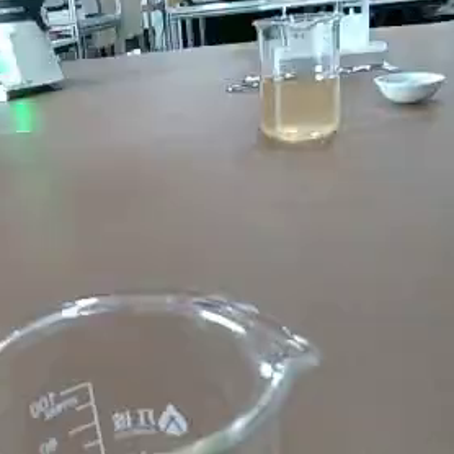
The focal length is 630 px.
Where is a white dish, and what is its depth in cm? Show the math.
Position in the image: (404, 87)
Opposite edges: (379, 88), (438, 88)
Apparent size = 438 - 379 = 59 px
Physical size ≈ 5.7 cm
Depth = focal length × physical size / apparent size = 630 × 5.7 / 59 = 60.9 cm
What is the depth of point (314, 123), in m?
0.55
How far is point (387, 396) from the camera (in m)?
0.21
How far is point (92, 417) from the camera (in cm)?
14.3
